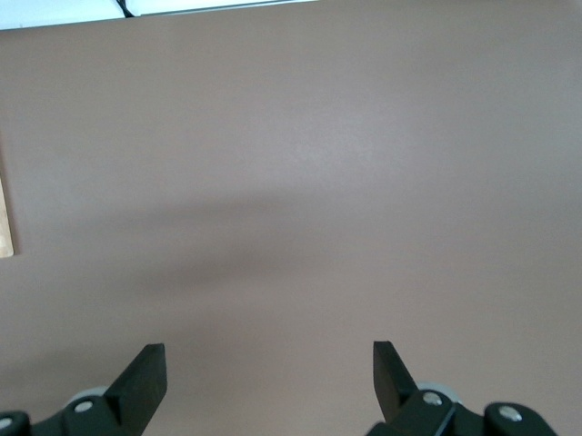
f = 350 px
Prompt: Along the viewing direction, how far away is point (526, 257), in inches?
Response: 23.6 inches

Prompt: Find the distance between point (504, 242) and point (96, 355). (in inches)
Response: 28.4 inches

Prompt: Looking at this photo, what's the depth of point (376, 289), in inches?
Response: 23.6 inches

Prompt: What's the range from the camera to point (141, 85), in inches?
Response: 21.5 inches

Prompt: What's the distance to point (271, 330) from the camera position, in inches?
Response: 23.7 inches

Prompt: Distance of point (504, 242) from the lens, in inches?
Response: 23.4 inches

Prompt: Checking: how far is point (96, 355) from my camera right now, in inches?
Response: 23.5 inches

